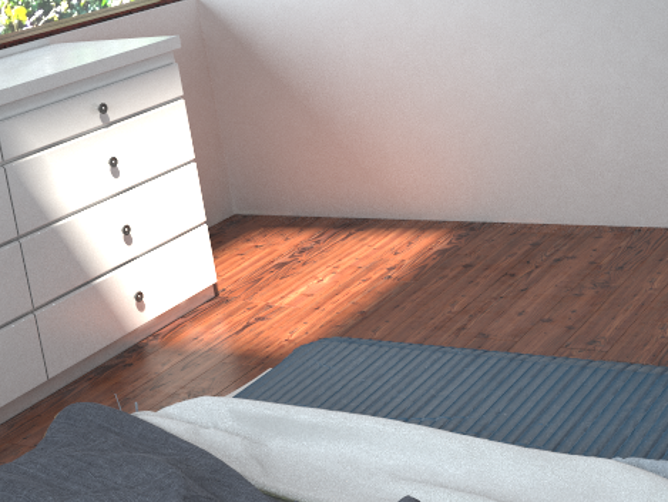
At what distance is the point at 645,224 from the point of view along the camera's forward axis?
415 cm

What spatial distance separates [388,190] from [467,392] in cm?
227

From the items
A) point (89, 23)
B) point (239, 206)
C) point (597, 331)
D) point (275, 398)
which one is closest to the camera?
point (275, 398)

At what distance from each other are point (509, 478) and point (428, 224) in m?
2.59

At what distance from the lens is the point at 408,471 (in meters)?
2.14

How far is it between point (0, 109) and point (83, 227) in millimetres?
445

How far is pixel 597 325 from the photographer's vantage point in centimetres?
345

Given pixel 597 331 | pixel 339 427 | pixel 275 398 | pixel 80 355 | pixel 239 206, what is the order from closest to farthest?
pixel 339 427
pixel 275 398
pixel 597 331
pixel 80 355
pixel 239 206

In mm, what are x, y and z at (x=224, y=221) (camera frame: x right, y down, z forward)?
(-440, -124, 5084)

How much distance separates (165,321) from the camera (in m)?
4.04

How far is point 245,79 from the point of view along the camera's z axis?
16.1ft

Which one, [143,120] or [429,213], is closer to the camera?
[143,120]

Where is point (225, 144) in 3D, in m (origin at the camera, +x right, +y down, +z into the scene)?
(-0.44, -0.43, 5.07)

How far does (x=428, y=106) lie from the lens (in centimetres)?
447

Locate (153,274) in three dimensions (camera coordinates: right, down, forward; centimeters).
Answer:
(-56, 6, 393)

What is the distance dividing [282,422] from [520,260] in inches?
75.6

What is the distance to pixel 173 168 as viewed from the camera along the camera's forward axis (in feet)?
13.1

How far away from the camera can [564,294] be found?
3.71 m

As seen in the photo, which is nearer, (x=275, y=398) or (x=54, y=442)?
(x=54, y=442)

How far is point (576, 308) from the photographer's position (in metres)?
3.60

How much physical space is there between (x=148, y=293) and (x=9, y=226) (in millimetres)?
594

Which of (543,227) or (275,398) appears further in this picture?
(543,227)

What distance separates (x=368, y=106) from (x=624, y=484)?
113 inches
